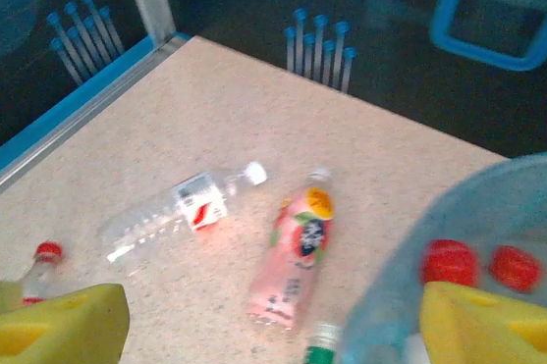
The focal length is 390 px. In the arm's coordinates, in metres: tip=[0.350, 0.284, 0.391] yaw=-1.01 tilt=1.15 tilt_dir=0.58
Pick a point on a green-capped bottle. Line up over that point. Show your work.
Green-capped bottle: at (320, 362)
Where the gripper would land: below the picture
Error right in the picture ~ 0.031 m
Error up in the picture ~ 0.053 m
Picture right, in the arm's axes = (cos(yaw), sin(yaw)) = (cos(-1.01), sin(-1.01)) = (0.532, -0.847)
Picture up, in the arm's axes = (-sin(yaw), cos(yaw)) = (0.847, 0.532)
Move = error right * picture right + error up * picture up = 0.031 * (0.532, -0.847) + 0.053 * (0.847, 0.532) = (0.061, 0.002) m
New position = tip + move = (0.350, 0.284) + (0.061, 0.002) = (0.411, 0.286) m
Length of the move = sqrt(0.061**2 + 0.002**2) = 0.061 m
Lined up to begin with (within 0.02 m)? 0.061 >= 0.02, so no
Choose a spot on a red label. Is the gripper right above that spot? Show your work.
Red label: at (200, 213)
Where the gripper would land: below the picture
Error right in the picture ~ -0.106 m
Error up in the picture ~ 0.225 m
Picture right, in the arm's axes = (cos(yaw), sin(yaw)) = (cos(-1.01), sin(-1.01)) = (0.532, -0.847)
Picture up, in the arm's axes = (-sin(yaw), cos(yaw)) = (0.847, 0.532)
Move = error right * picture right + error up * picture up = -0.106 * (0.532, -0.847) + 0.225 * (0.847, 0.532) = (0.134, 0.209) m
New position = tip + move = (0.350, 0.284) + (0.134, 0.209) = (0.484, 0.493) m
Length of the move = sqrt(0.134**2 + 0.209**2) = 0.248 m
Lined up (within 0.02 m)? 0.248 >= 0.02, so no
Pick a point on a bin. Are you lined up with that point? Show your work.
Bin: at (472, 215)
Where the gripper would land: below the picture
Error right in the picture ~ 0.121 m
Error up in the picture ~ 0.093 m
Picture right, in the arm's axes = (cos(yaw), sin(yaw)) = (cos(-1.01), sin(-1.01)) = (0.532, -0.847)
Picture up, in the arm's axes = (-sin(yaw), cos(yaw)) = (0.847, 0.532)
Move = error right * picture right + error up * picture up = 0.121 * (0.532, -0.847) + 0.093 * (0.847, 0.532) = (0.143, -0.053) m
New position = tip + move = (0.350, 0.284) + (0.143, -0.053) = (0.493, 0.231) m
Length of the move = sqrt(0.143**2 + (-0.053)**2) = 0.153 m
Lined up (within 0.02 m)? 0.153 >= 0.02, so no
